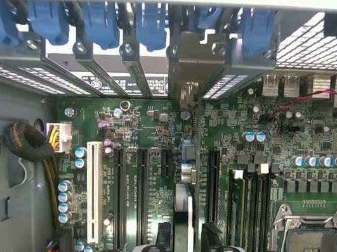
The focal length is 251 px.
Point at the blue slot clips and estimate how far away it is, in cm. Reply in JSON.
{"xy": [100, 24], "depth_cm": 9.3}
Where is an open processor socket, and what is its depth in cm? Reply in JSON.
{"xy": [309, 238], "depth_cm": 22.8}
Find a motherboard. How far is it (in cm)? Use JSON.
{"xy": [252, 157], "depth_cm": 22.2}
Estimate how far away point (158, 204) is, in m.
0.223
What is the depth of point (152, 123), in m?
0.218
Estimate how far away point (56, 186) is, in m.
0.216
